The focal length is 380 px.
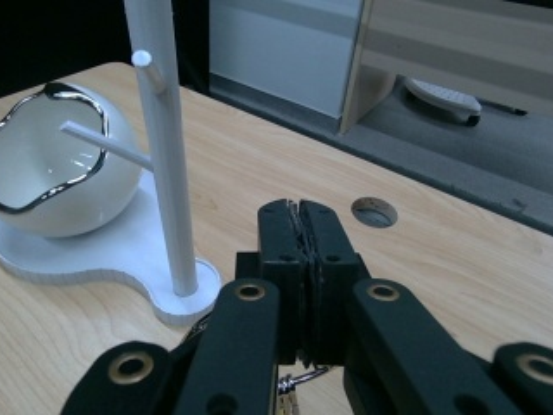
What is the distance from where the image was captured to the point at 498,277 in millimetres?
354

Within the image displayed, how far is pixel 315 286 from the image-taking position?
82 millimetres

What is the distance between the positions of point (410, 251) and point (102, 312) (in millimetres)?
283

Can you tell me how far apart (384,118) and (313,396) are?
1.73 m

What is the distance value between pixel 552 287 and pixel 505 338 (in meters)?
0.09

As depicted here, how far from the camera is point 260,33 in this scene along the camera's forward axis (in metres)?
1.64

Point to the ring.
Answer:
[291, 383]

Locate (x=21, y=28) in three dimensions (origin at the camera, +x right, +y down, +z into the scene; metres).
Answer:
(-0.776, -0.545, 1.101)

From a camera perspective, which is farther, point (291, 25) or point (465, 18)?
point (291, 25)

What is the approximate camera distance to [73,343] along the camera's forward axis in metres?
0.27

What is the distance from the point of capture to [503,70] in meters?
1.24

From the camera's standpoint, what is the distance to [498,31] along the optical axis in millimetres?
1191

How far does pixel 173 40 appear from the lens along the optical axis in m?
0.17

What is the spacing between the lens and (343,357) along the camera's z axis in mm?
81

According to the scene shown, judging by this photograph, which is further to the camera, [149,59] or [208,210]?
[208,210]

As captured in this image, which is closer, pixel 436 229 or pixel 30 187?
pixel 30 187

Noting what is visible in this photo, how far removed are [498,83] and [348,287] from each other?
1.45 m

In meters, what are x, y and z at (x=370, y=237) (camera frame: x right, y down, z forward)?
(0.094, 0.030, 0.381)
